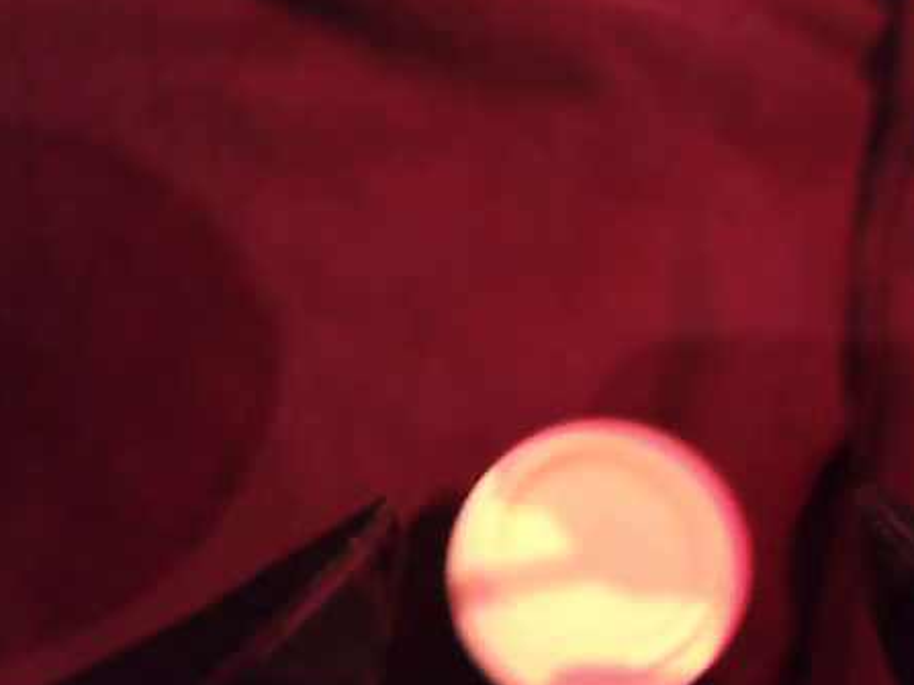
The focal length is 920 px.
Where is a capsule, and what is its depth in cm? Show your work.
Position in the image: (600, 569)
Edges: (488, 678), (704, 463)
Size in pixels = sqrt((704 - 488)^2 + (678 - 463)^2) = 305 px
True size ≈ 3.7 cm
Depth = focal length * true size / size in pixels = 920 * 3.7 / 305 = 11.2 cm
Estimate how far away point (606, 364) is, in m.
0.170
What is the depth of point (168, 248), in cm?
15.0
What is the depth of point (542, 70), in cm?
18.8
